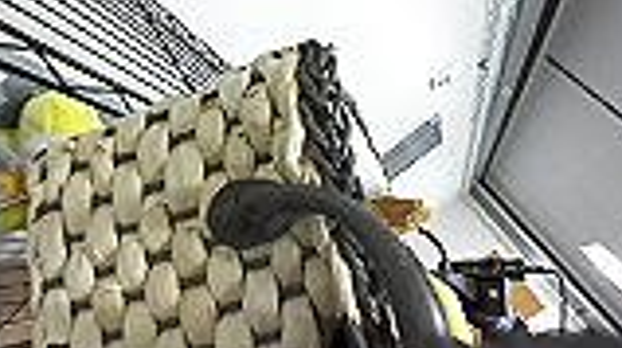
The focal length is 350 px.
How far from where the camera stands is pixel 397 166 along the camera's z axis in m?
1.830

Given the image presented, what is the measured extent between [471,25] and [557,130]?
1.000 meters

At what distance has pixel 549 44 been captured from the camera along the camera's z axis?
154.7 cm

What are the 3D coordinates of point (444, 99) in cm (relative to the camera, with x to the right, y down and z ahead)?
(57.7, -32.2, 152.8)

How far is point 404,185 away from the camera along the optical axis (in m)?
2.113

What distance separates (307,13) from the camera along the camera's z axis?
82.0 centimetres

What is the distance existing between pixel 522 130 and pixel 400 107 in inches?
44.29

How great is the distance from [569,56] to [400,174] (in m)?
0.904

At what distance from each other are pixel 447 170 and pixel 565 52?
98.5 cm

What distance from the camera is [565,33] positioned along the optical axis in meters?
1.441

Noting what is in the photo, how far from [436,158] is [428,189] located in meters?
0.484

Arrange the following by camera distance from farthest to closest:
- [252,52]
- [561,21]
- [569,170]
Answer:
[569,170], [561,21], [252,52]

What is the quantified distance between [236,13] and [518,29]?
1.101 m

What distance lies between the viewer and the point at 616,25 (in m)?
1.253

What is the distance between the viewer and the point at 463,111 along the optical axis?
1.736m

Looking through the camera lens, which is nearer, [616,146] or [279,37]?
[279,37]

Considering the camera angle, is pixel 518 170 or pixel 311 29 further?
pixel 518 170

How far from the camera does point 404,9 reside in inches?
38.61

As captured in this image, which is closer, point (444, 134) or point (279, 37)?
point (279, 37)

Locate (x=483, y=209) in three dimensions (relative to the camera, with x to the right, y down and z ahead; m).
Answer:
(1.553, 0.319, 3.141)

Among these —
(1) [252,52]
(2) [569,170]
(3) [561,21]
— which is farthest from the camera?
(2) [569,170]

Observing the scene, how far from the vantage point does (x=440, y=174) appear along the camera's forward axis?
2.324m

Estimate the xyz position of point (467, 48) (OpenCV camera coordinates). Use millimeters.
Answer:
(580, -464, 1310)
